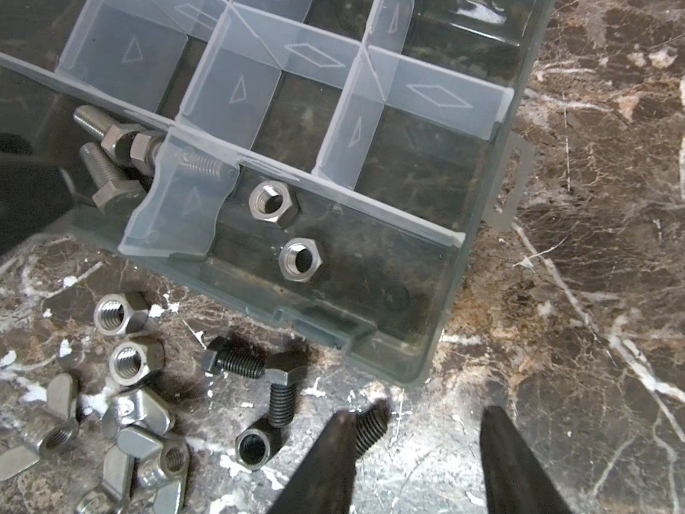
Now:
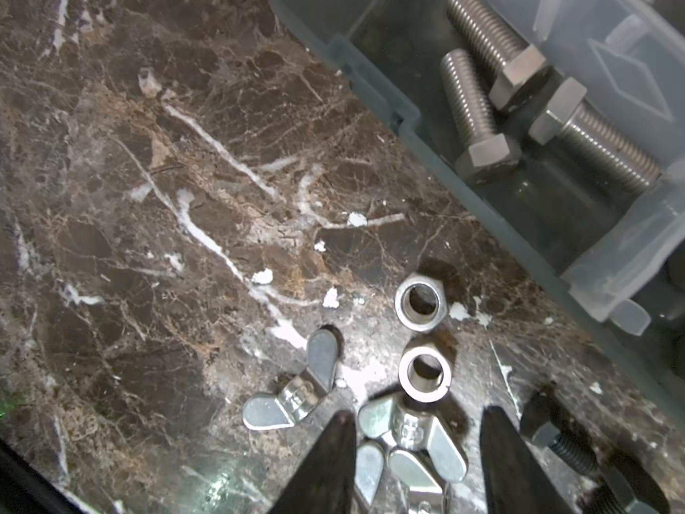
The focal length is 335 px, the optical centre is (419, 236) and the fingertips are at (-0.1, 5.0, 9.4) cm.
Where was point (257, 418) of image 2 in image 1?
[6, 470]
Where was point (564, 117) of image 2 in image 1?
[142, 156]
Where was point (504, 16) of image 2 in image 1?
[116, 112]
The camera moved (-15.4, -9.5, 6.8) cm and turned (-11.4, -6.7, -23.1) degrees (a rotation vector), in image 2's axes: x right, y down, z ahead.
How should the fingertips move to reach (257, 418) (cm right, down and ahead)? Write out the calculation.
Same point in image 1: (6, 470)
Lens distortion: small
Corrected for the turn = (6, 470) rotated by (11.4, 6.7, 23.1) degrees = (78, 227)
Disparity in y = 227 - 418 = -191 px
Pixels from centre = 227 - 236 = -9 px
Depth = (focal length × move down - pixels from centre × move ahead) / disparity = (335 × (-9.5) - (-9) × 6.8) / (-191) = (-3182.5 - (-61.2)) / (-191) = -3121.3 / (-191) = 16.3 cm
Right of the camera ≈ -7.9 cm
Down from the camera ≈ 8.4 cm
From the fingertips = (right, down, depth) - fingertips = (-7.9, 8.4, 16.3) - (-0.1, 5.0, 9.4) = (-7.8, 3.4, 6.9) cm
Between the fingers? no
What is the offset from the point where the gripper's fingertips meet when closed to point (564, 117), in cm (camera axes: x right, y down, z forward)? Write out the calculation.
Same point in image 1: (142, 156)
Lens distortion: small
Corrected for the turn = (142, 156) rotated by (11.4, 6.7, 23.1) degrees = (244, -8)
Disparity in x = 244 - 564 = -320 px
Pixels from centre = 244 - 419 = -175 px
Depth = (focal length × move right - pixels from centre × move ahead) / disparity = (335 × (-15.4) - (-175) × 6.8) / (-320) = (-5159 - (-1190)) / (-320) = -3969 / (-320) = 12.4 cm
Right of the camera ≈ 5.4 cm
Down from the camera ≈ -4.1 cm
From the fingertips = (right, down, depth) - fingertips = (5.4, -4.1, 12.4) - (-0.1, 5.0, 9.4) = (5.5, -9.1, 3.0) cm
Between the fingers? no
